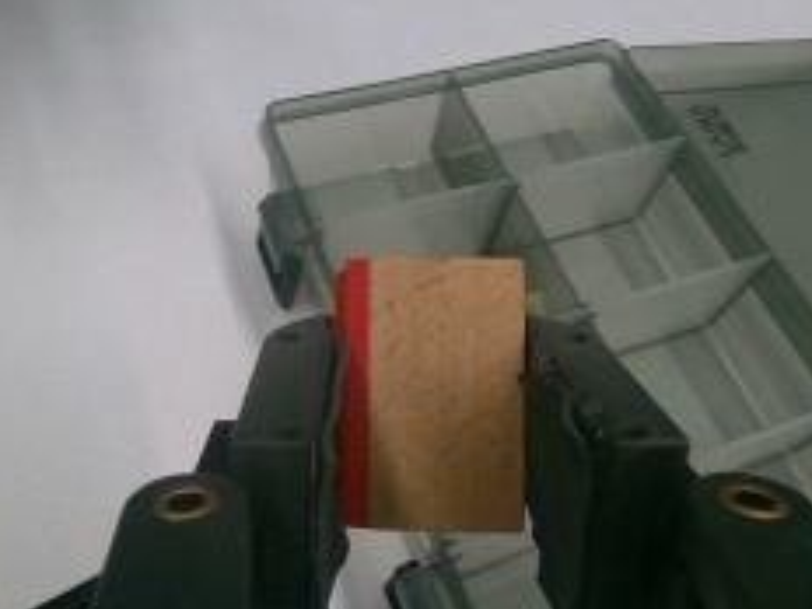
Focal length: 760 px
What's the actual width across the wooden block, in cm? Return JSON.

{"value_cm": 1.9}

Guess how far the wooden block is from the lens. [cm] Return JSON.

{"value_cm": 8.2}

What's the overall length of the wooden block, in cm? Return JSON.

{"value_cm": 3.0}

